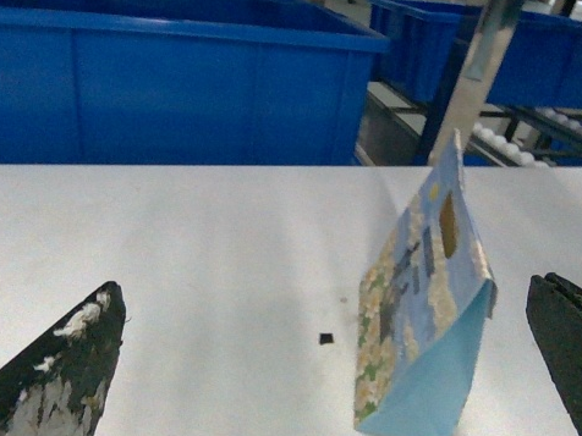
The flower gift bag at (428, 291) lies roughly 18 cm from the fingertips.
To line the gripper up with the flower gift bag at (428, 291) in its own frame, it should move 7 cm to the right and 12 cm down.
